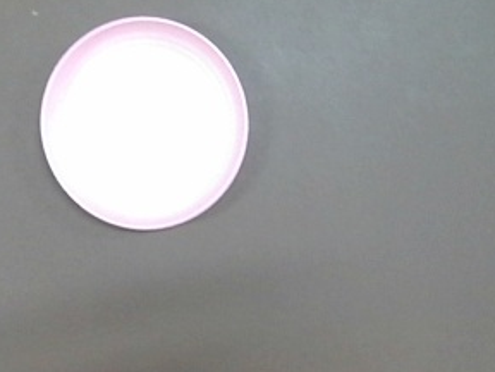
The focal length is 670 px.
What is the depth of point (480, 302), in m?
0.685
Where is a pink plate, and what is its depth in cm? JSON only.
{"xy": [145, 119], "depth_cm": 64.3}
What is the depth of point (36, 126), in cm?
66.0
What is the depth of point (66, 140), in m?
0.643
